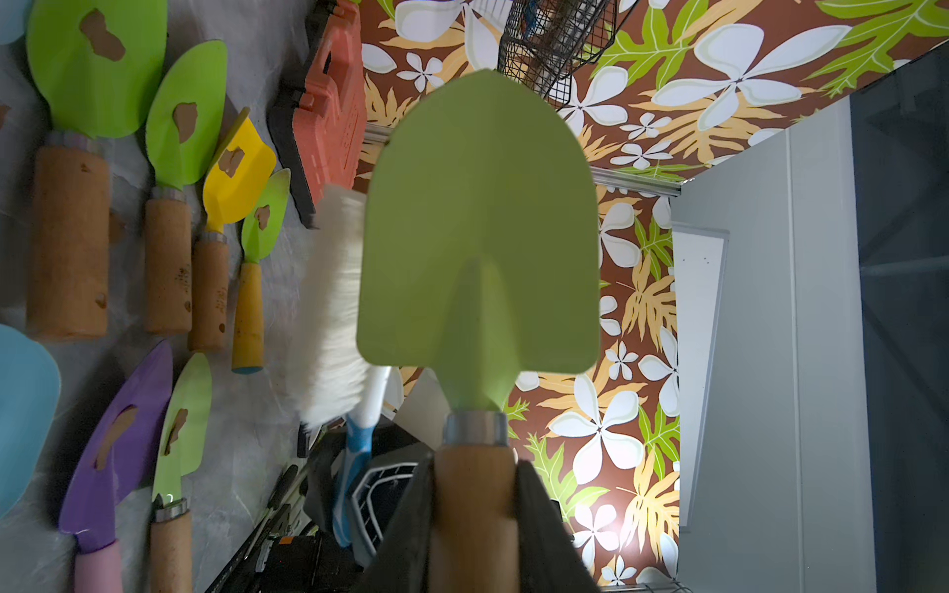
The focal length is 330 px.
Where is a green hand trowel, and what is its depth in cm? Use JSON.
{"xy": [489, 314], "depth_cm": 9.5}
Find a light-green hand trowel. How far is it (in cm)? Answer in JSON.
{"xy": [189, 406], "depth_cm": 27.0}
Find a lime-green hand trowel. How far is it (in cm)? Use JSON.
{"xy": [265, 221], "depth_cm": 36.6}
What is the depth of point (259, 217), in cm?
35.6
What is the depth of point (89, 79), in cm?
16.6
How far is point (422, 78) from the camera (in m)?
0.68
